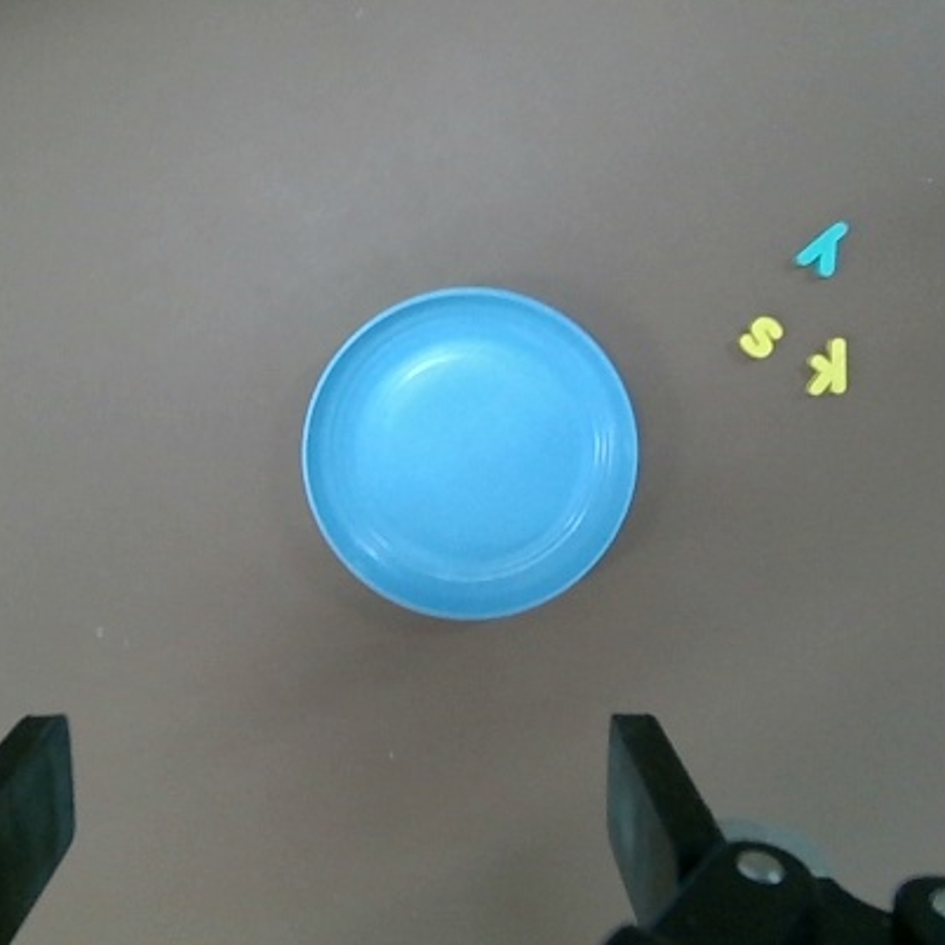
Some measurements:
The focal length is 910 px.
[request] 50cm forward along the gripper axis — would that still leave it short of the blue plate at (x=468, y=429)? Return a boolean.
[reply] false
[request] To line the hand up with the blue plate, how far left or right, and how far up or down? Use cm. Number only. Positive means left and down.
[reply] -5.1, -0.5
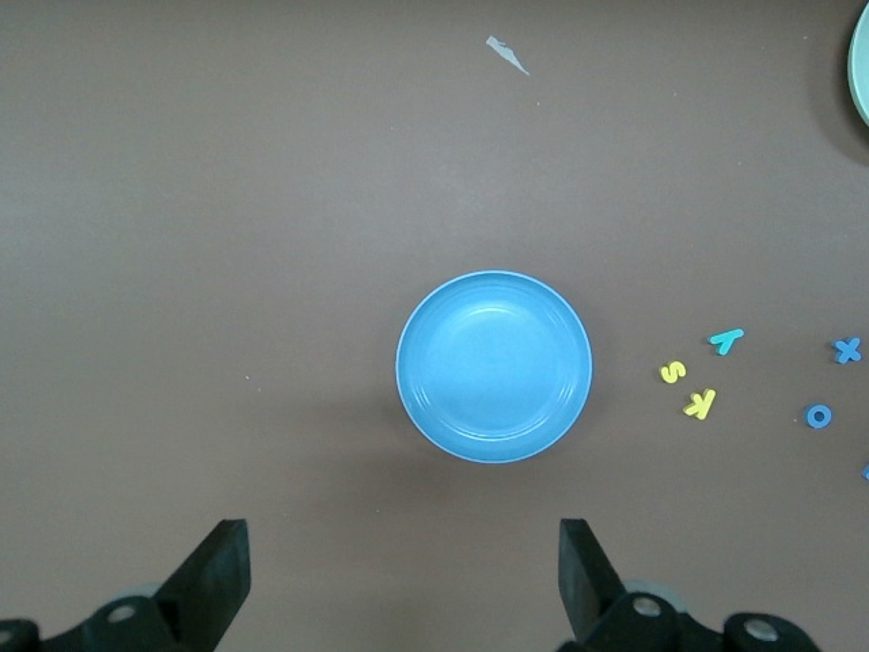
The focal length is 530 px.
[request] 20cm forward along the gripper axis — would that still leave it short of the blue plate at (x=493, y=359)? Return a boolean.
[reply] true
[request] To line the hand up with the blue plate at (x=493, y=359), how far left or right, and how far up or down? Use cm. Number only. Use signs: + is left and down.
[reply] -6.7, +0.0
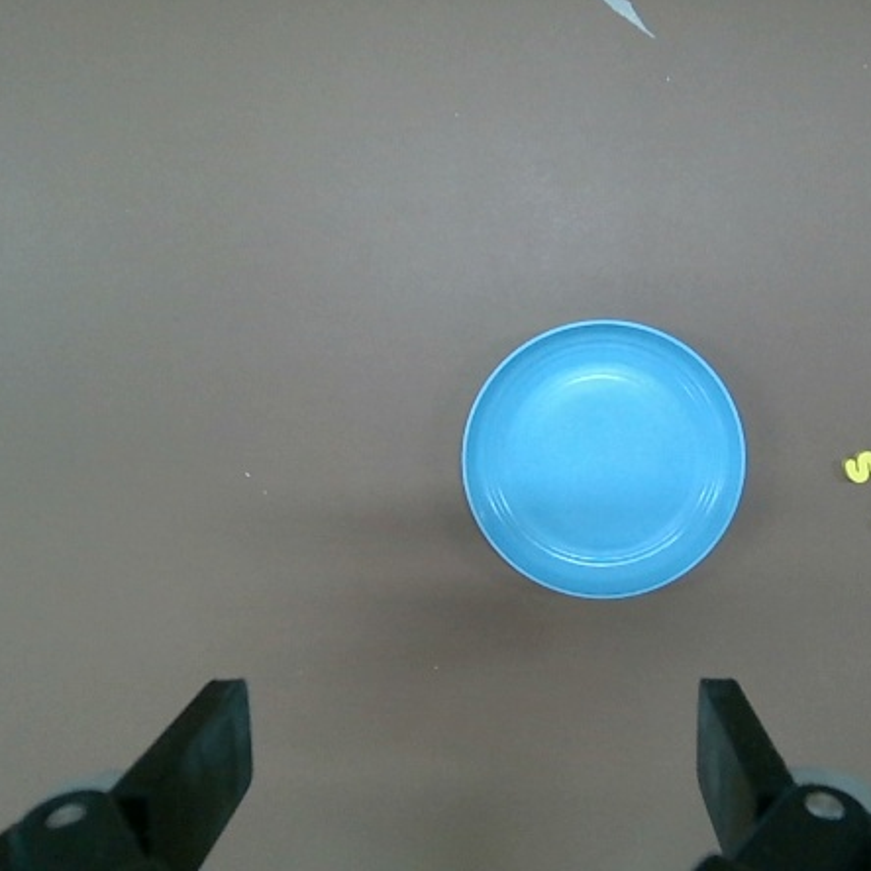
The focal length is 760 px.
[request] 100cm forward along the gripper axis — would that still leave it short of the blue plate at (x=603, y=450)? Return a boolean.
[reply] false
